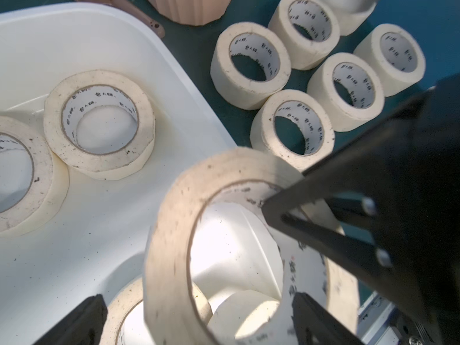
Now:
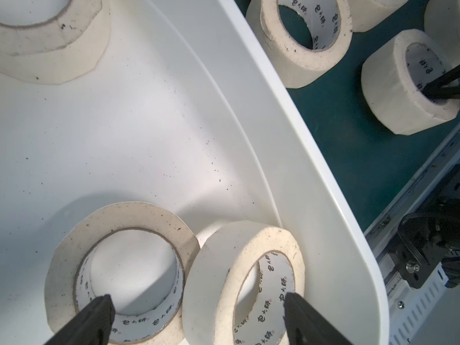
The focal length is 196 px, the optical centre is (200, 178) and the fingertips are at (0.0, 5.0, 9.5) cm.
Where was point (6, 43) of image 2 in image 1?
[93, 164]
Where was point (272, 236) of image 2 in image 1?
[270, 308]
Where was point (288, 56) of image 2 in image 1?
[283, 159]
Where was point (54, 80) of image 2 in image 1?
[115, 178]
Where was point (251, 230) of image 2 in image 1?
[252, 302]
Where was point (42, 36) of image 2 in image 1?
[115, 159]
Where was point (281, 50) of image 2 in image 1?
[277, 156]
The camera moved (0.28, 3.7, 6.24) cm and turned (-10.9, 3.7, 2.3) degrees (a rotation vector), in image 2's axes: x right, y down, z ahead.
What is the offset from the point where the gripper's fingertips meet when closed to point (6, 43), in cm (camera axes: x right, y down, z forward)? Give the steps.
Match in image 1: (93, 164)
Lens distortion: small
Corrected for the turn = (93, 164) rotated by (10.9, -3.7, -2.3) degrees = (71, 129)
Shift in y = 129 − 43 = 86 px
Pixels from centre = 129 − 178 = -49 px
Depth = (focal length × move down − pixels from centre × move ahead) / shift = (196 × 3.7 − (-49) × 6.24) / 86 = (725.2 − (-305.76)) / 86 = 1030.96 / 86 = 12.0 cm
Right of the camera ≈ -11.9 cm
Down from the camera ≈ -7.8 cm
Offset = (right, down, depth) − fingertips = (-11.9, -7.8, 12.0) − (0.0, 5.0, 9.5) = (-11.9, -12.8, 2.5) cm
Between the fingers? no
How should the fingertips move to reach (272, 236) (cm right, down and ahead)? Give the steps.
Match in image 1: (270, 308)
Lens distortion: small, but non-square pixels can throw off triangulation
Depth by eye ≈ 15.3 cm
Right of the camera ≈ 5.7 cm
Down from the camera ≈ 4.2 cm
Offset = (right, down, depth) − fingertips = (5.7, 4.2, 15.3) − (0.0, 5.0, 9.5) = (5.7, -0.8, 5.8) cm
Between the fingers? no
